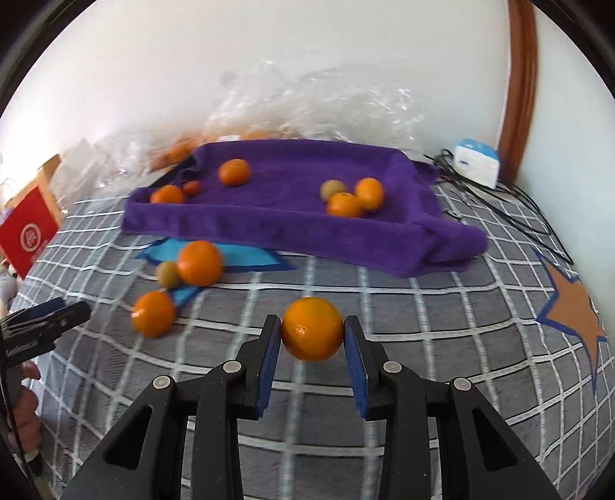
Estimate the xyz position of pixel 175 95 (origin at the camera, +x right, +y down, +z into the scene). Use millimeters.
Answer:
(-327, -398, 392)

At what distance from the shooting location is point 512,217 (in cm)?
26.1

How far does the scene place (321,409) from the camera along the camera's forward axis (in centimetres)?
11.4

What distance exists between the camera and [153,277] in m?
0.186

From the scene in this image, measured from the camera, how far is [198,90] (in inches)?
15.40

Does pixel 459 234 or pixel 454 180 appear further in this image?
pixel 454 180

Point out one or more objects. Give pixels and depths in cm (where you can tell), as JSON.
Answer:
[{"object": "purple towel", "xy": [292, 227], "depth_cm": 19.2}, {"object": "small greenish fruit", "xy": [333, 189]}]

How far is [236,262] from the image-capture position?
0.199 metres

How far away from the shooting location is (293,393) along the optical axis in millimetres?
122

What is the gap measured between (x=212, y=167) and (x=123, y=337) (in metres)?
0.292

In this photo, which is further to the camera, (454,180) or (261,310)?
(454,180)

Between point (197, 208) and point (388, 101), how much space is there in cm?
34.9

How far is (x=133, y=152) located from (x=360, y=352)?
0.515m

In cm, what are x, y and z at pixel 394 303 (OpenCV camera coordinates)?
(6.0, 3.1, 16.6)

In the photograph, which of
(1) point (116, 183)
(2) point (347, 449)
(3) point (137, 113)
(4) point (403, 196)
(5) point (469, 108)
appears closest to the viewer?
(2) point (347, 449)

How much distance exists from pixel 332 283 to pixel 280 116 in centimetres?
38.1

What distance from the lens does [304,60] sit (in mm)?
352

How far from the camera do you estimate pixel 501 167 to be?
414mm
